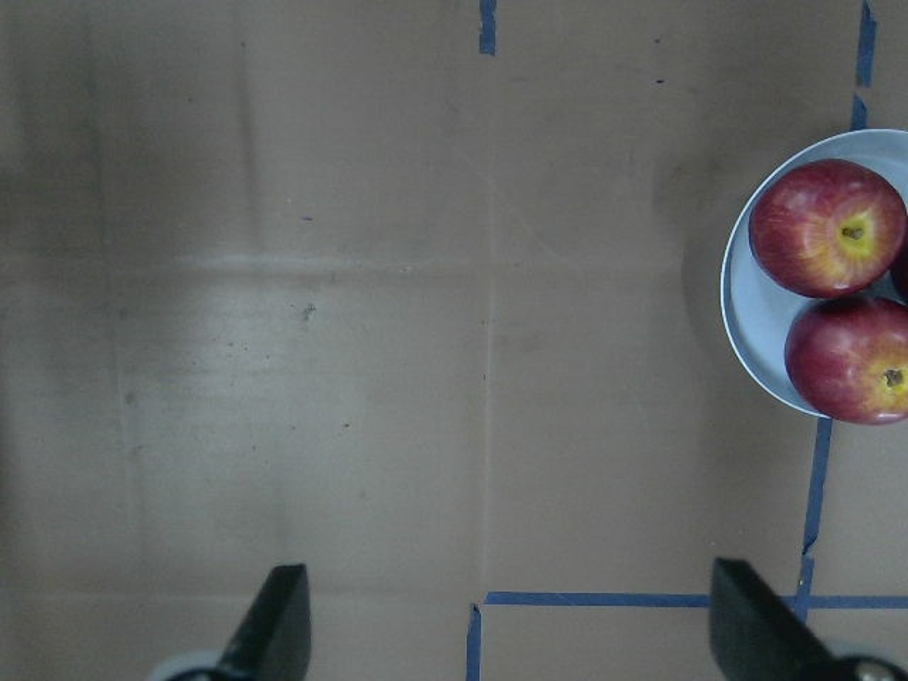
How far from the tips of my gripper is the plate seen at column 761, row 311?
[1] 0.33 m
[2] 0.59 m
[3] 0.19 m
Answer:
1
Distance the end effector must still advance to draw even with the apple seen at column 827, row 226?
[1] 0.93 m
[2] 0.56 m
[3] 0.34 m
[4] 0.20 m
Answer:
4
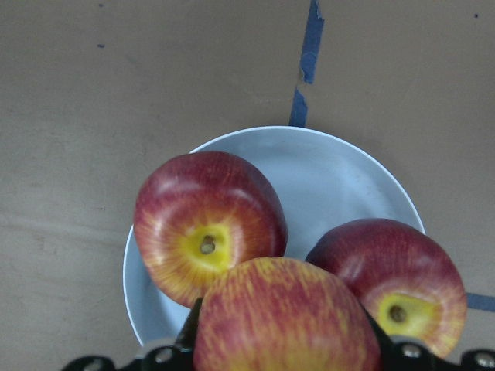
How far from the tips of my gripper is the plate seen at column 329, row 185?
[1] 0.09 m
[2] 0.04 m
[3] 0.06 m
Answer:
1
